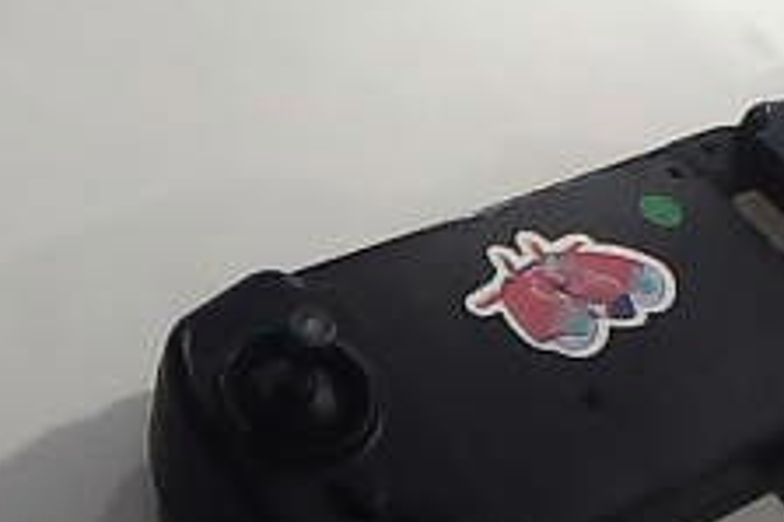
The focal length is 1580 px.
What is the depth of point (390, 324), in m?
0.327
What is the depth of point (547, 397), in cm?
32.4
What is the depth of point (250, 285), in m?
0.314
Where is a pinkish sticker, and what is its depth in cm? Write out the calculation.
Location: (568, 292)
Edges: (494, 274), (650, 316)
Span in pixels = √((650 - 494)² + (316 - 274)²) = 162 px
True span ≈ 3.5 cm
Depth = focal length · true span / span in pixels = 1580 · 3.5 / 162 = 34.1 cm
